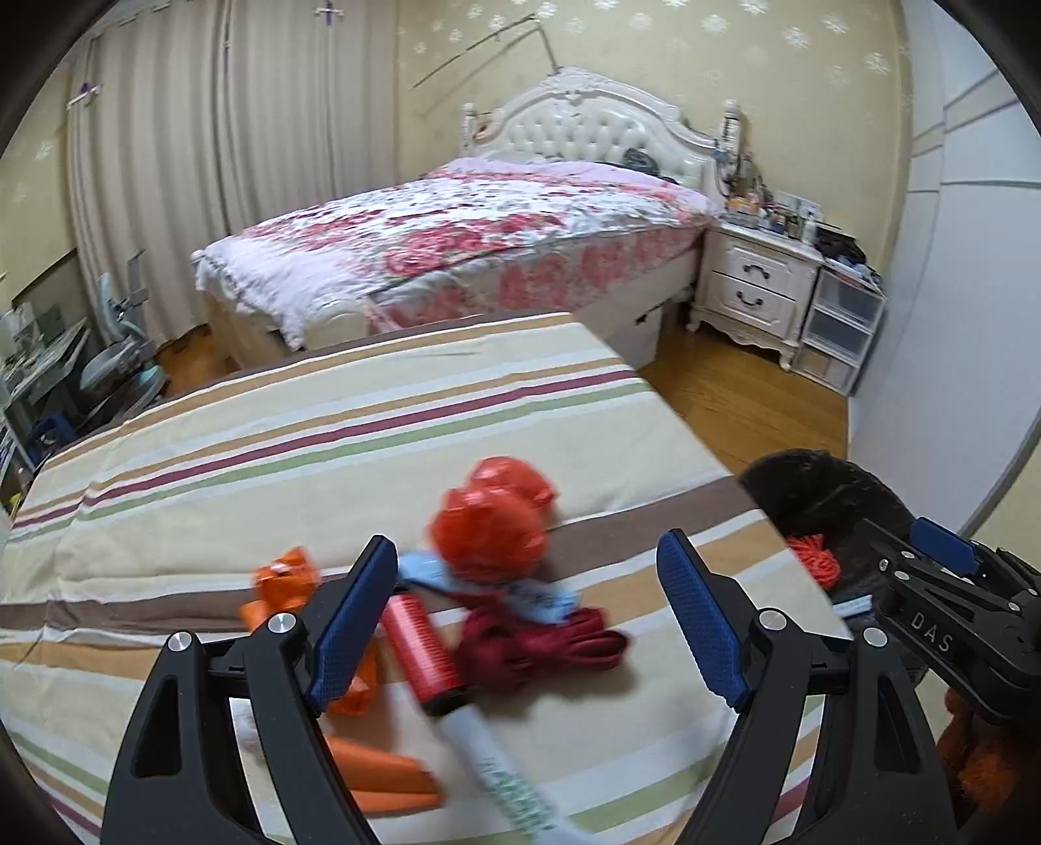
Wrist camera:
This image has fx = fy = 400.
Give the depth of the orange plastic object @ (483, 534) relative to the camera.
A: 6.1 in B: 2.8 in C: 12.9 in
A

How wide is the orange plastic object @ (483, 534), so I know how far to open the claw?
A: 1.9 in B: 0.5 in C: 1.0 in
A

